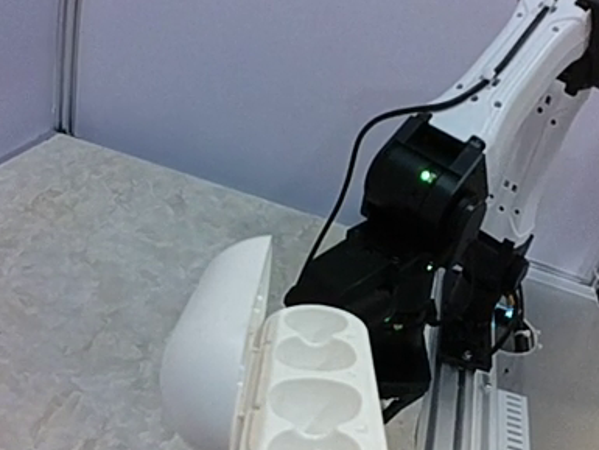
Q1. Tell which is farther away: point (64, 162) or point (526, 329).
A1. point (64, 162)

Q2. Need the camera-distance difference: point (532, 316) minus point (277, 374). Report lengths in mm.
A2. 620 millimetres

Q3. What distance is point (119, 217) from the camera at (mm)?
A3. 716 millimetres

